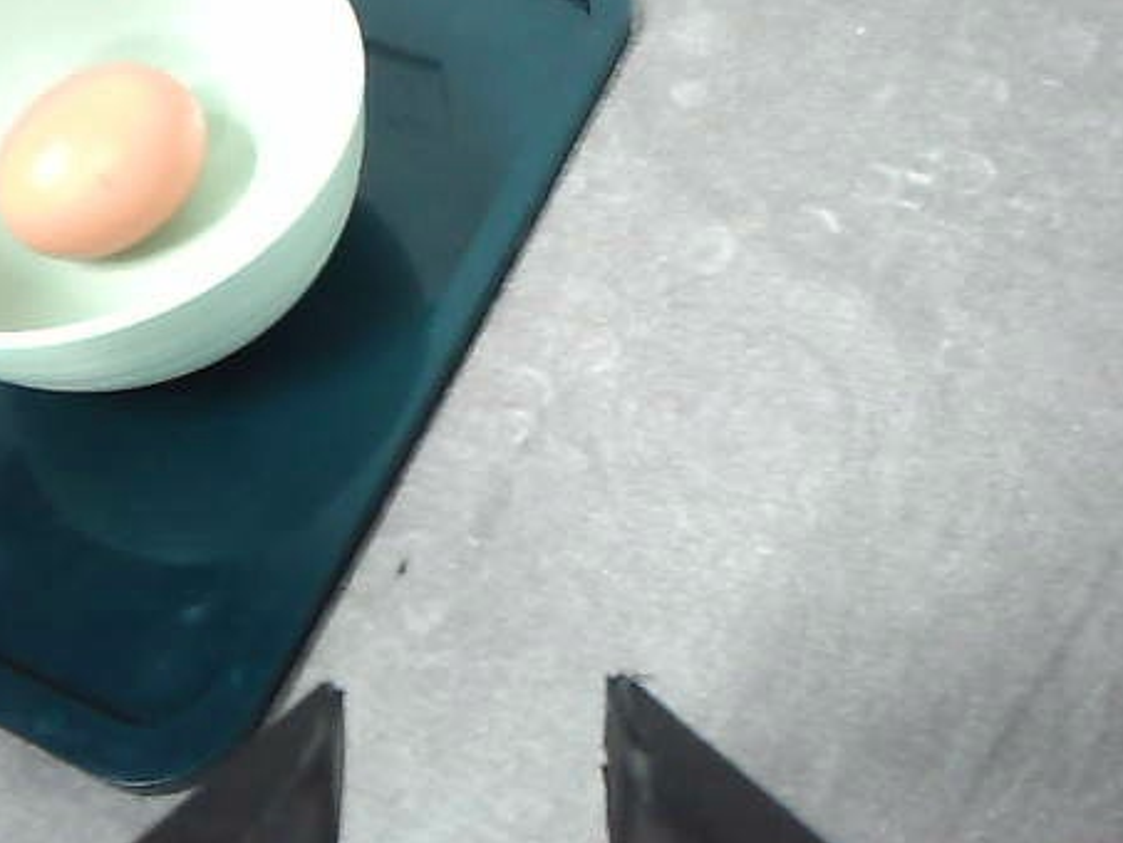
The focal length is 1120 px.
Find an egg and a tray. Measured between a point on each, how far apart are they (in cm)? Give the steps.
Egg: pixel (97, 164), depth: about 28.0 cm
Tray: pixel (105, 573), depth: about 27.0 cm
Difference across the image: about 10.1 cm
Depth difference = 28.0 - 27.0 = 1.0 cm
Distance = sqrt(difference across the image^2 + depth difference^2) = sqrt(10.1^2 + 1.0^2) = 10.1 cm
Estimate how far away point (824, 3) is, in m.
0.333
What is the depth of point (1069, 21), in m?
0.318
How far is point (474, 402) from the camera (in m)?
0.283
